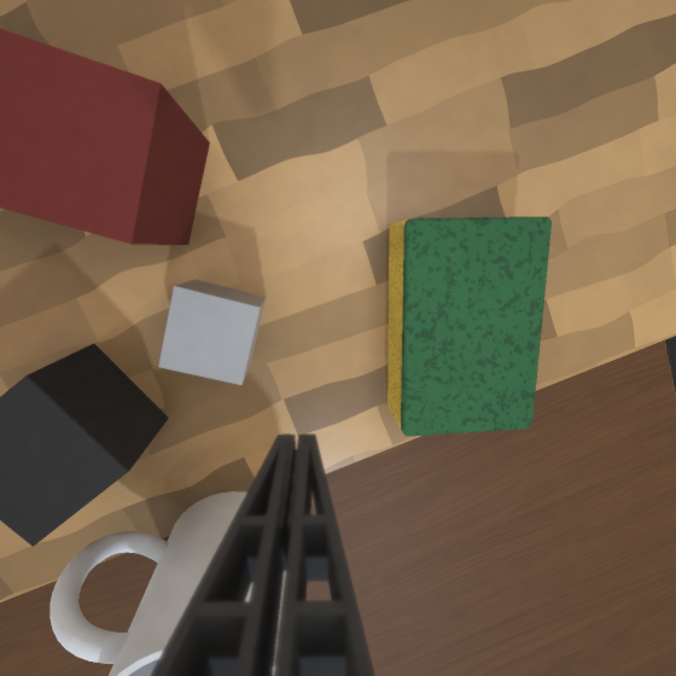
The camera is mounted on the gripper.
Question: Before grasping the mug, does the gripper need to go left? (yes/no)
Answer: Yes

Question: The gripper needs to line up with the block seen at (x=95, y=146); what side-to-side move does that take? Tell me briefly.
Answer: 6.5 centimetres to the left or so.

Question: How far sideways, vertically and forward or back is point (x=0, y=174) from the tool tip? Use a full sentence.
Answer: Head 9.3 centimetres to the left, 6.1 centimetres up and 5.7 centimetres forward.

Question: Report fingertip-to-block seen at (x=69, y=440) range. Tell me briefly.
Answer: I'd put it at 11.6 centimetres.

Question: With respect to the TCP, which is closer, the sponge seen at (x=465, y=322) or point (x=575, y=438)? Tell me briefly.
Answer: The sponge seen at (x=465, y=322) is the nearer one.

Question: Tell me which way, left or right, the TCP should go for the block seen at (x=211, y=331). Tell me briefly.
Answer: For the block seen at (x=211, y=331), it's left.

